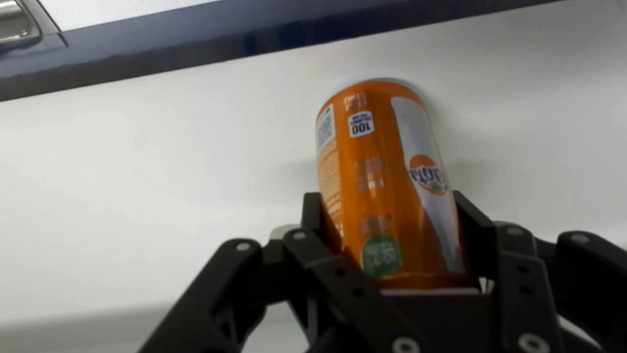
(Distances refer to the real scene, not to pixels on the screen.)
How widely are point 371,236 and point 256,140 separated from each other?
3.79 inches

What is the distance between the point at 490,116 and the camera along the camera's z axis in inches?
7.48

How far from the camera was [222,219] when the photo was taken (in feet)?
0.797

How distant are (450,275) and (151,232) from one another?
209mm

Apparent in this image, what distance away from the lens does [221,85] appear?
0.171 meters

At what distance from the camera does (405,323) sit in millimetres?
75

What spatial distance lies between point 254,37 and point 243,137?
53mm

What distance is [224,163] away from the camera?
20.6 centimetres

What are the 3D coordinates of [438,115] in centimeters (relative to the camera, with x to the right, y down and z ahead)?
(6.4, -3.0, 18.8)

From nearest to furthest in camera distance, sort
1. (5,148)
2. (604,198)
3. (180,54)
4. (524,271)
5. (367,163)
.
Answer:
(524,271) → (367,163) → (180,54) → (5,148) → (604,198)

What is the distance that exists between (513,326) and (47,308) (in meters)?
0.397

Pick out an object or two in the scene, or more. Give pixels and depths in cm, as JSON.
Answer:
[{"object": "bottom drawer", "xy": [161, 186], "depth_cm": 21.8}]

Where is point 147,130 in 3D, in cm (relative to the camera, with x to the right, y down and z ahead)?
(-8.9, -2.2, 18.8)

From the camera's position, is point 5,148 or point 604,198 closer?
point 5,148

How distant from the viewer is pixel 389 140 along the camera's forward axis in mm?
145

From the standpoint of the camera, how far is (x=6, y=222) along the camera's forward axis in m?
0.237

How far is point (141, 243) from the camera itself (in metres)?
0.261
